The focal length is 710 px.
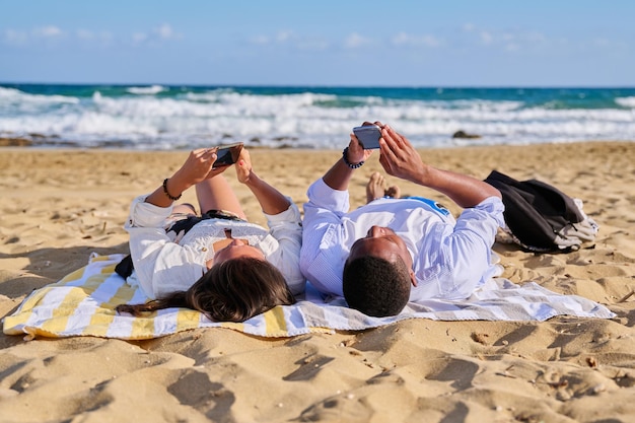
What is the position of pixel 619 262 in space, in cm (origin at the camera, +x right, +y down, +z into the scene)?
(209, 35, 492)

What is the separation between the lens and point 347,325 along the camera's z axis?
11.3 feet

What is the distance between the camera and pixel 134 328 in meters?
3.36

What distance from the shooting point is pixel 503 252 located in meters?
5.22

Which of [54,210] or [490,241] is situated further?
[54,210]

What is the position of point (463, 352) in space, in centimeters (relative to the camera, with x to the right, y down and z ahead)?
(66, 64, 324)

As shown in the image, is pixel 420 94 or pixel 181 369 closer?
pixel 181 369

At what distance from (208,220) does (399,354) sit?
5.19 feet

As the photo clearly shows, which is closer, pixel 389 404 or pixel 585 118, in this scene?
pixel 389 404

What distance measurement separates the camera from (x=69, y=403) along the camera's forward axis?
2.54 metres

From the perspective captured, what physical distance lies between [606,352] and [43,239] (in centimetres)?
416

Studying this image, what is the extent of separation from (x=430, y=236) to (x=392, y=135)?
1.93 feet

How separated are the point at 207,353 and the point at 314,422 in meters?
0.83

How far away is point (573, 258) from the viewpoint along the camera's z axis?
505cm

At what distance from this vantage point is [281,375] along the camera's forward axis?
2.89m

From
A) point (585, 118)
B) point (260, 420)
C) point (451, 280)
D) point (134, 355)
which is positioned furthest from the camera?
point (585, 118)

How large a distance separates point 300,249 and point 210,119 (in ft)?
61.5

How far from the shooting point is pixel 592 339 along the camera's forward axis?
330 cm

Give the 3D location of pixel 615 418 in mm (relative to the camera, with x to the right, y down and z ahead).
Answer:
(1014, 705, 2422)

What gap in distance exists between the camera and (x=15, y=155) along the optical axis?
12516 mm

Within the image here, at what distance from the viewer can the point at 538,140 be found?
1881cm

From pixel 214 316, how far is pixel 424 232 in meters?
1.24

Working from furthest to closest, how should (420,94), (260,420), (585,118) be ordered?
(420,94)
(585,118)
(260,420)
